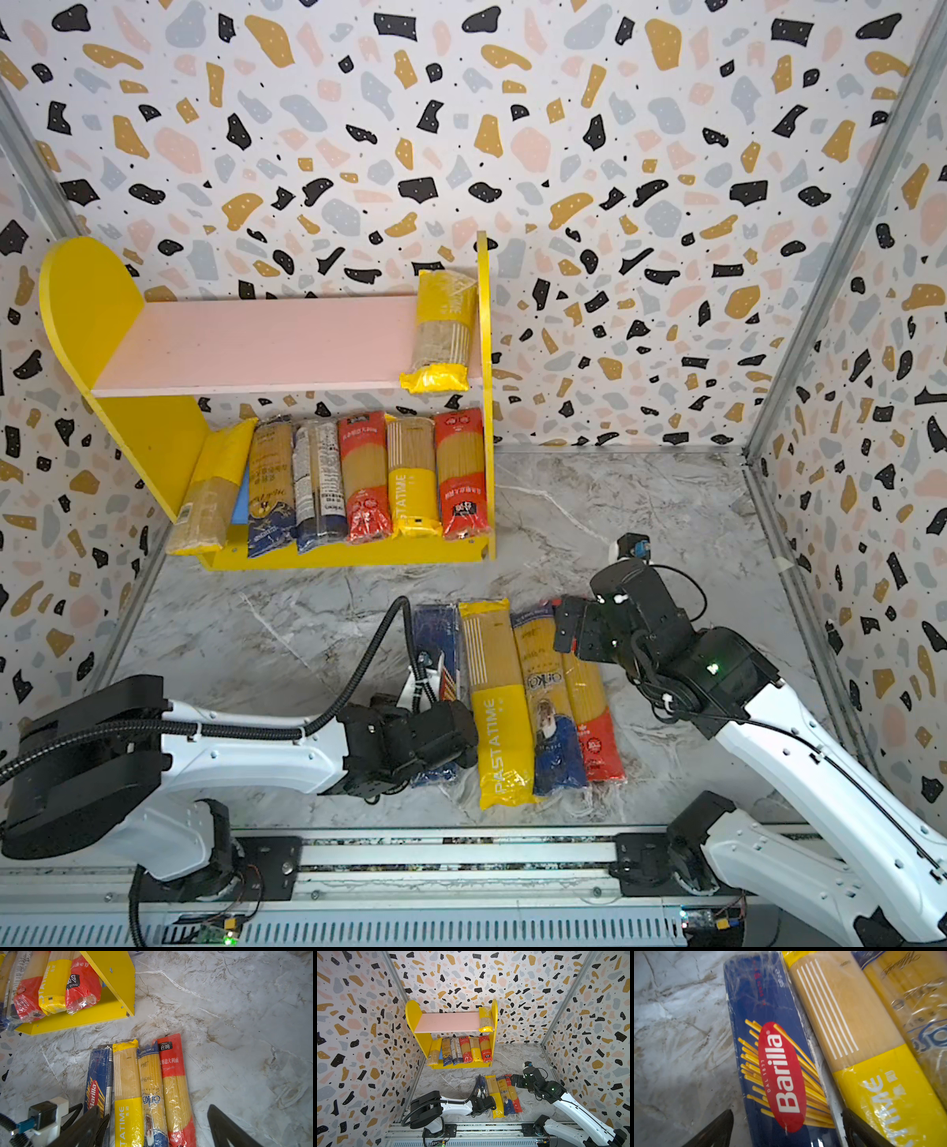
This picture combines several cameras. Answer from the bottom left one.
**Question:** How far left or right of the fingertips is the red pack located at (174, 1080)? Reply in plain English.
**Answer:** 5.2 centimeters right, roughly.

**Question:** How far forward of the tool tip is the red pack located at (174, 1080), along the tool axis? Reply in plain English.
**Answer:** Estimated 14.1 centimeters.

